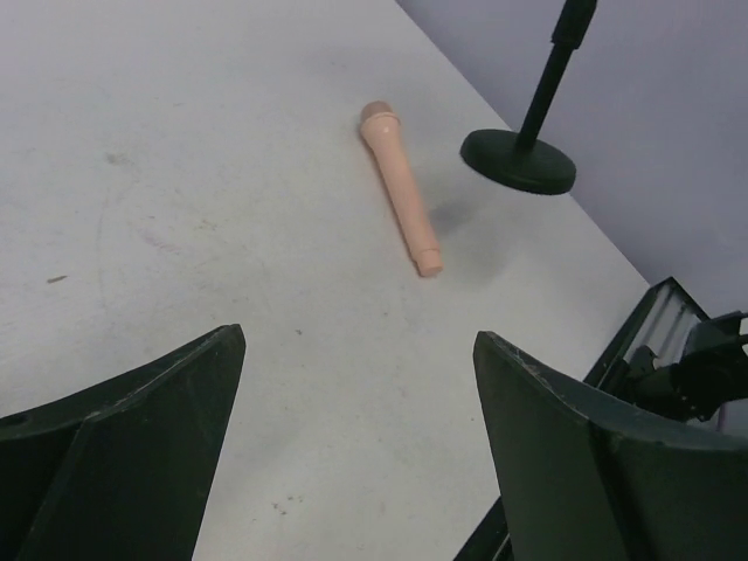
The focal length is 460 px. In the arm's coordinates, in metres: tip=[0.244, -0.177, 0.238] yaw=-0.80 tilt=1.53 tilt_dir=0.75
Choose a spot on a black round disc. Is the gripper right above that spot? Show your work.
Black round disc: pixel (541, 170)
Spot straight below the gripper: (219, 483)
Error right in the picture ≈ 0.192 m
Error up in the picture ≈ 0.248 m
Picture right, in the arm's axes = (cos(yaw), sin(yaw)) = (cos(-0.80), sin(-0.80)) = (0.697, -0.717)
Picture up, in the arm's axes = (-sin(yaw), cos(yaw)) = (0.717, 0.697)
Move = error right * picture right + error up * picture up = 0.192 * (0.697, -0.717) + 0.248 * (0.717, 0.697) = (0.312, 0.035) m
Target = tip + move = (0.244, -0.177) + (0.312, 0.035) = (0.556, -0.142) m
Length of the move = sqrt(0.312^2 + 0.035^2) = 0.314 m
Lined up (within 0.02 m)? 0.314 >= 0.02, so no
